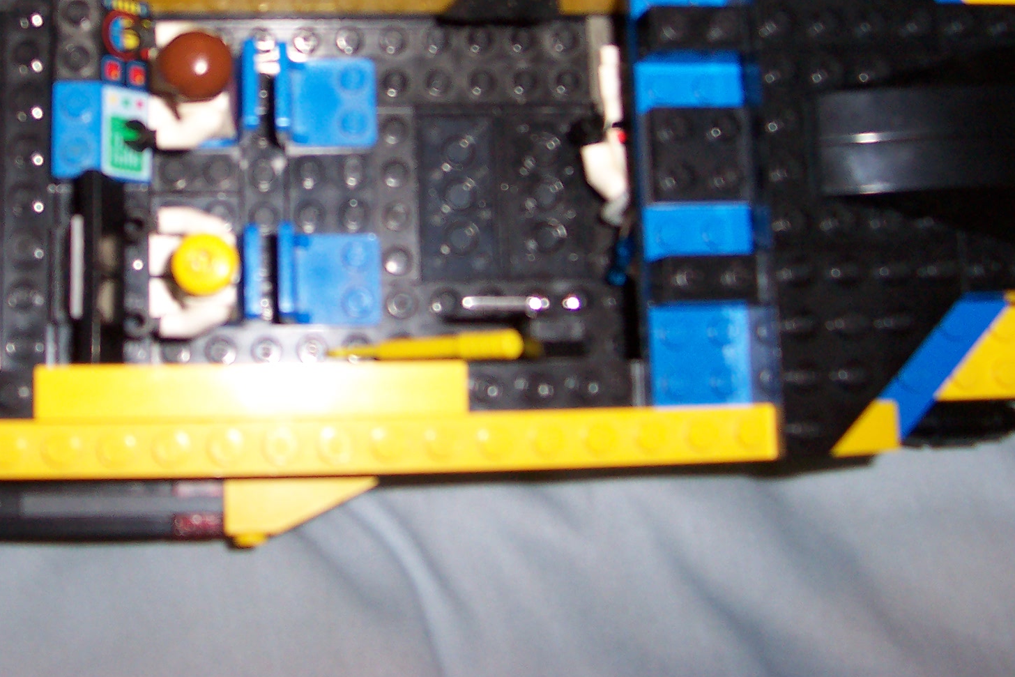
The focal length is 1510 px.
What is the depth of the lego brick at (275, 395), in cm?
22.8
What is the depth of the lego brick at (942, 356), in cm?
24.6
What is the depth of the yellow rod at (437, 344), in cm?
26.2
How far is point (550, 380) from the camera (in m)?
0.23
